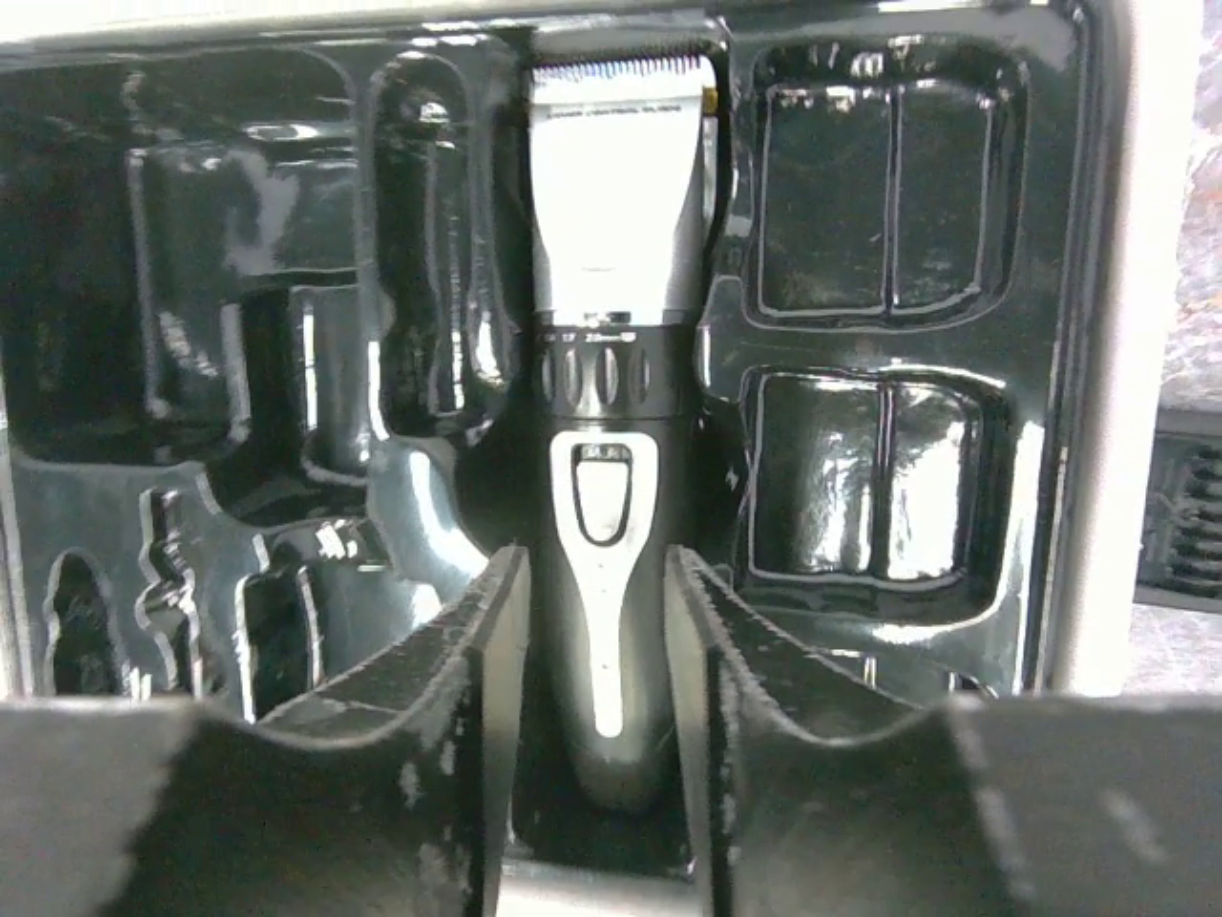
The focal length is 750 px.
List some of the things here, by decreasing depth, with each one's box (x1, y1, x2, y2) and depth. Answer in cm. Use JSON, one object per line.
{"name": "black plastic tray", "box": [0, 0, 1117, 720], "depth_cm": 19.9}
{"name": "black silver hair clipper", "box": [531, 55, 716, 810], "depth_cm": 16.1}

